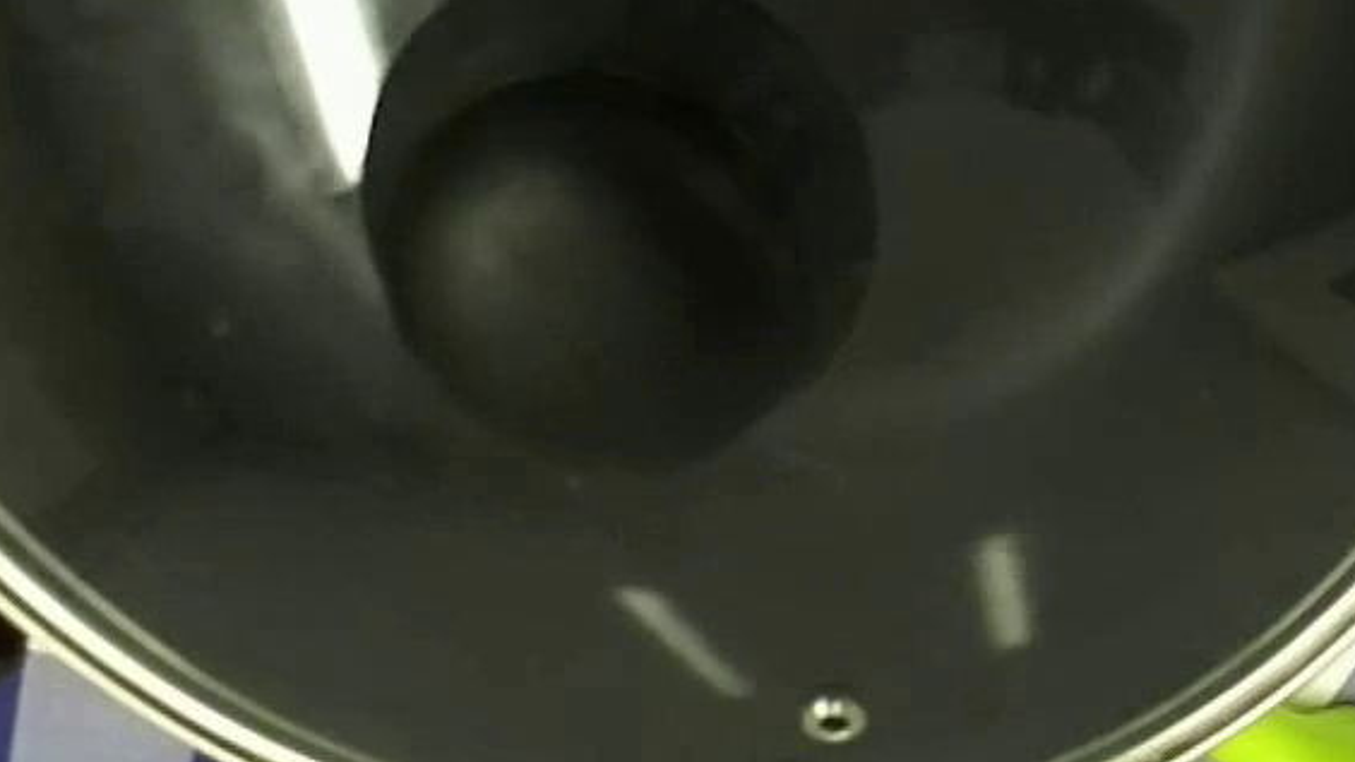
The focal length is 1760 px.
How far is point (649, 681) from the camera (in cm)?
30.3
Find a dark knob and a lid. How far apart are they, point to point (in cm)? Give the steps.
Dark knob: at (580, 236), depth ≈ 18.3 cm
Lid: at (666, 272), depth ≈ 18.4 cm
Difference across the image ≈ 0.9 cm
Depth difference = 18.4 − 18.3 = 0.1 cm
Straight-line distance = √(difference across the image² + depth difference²) = √(0.9² + 0.1²) = 0.9 cm
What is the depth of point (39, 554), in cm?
25.9
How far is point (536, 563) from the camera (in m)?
0.321
